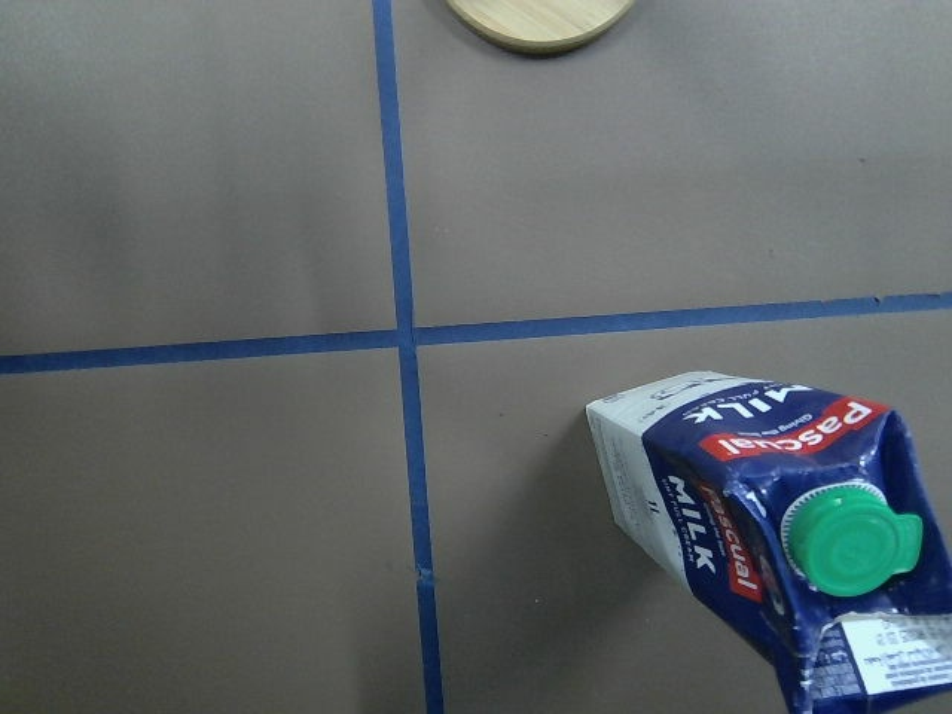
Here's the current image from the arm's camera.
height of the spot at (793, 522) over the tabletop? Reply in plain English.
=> Relative to the tabletop, the height of the spot at (793, 522) is 18.3 cm.
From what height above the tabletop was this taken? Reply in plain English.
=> The camera is 37.8 cm above the tabletop.
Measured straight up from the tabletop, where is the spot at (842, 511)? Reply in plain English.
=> The spot at (842, 511) is 19.2 cm above the tabletop.
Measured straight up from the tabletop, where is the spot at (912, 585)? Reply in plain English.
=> Relative to the tabletop, the height of the spot at (912, 585) is 18.5 cm.
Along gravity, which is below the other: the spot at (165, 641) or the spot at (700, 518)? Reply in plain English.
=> The one that's lower is the spot at (165, 641).
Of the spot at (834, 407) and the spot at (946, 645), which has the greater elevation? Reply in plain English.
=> The one that's higher is the spot at (946, 645).
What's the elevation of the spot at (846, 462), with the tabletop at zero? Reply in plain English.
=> Relative to the tabletop, the height of the spot at (846, 462) is 18.1 cm.
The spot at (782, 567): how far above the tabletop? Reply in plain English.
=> Measured up from the tabletop, the spot at (782, 567) is at 19.1 cm.
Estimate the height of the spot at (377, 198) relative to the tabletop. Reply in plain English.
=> The spot at (377, 198) is 0.0 cm above the tabletop.
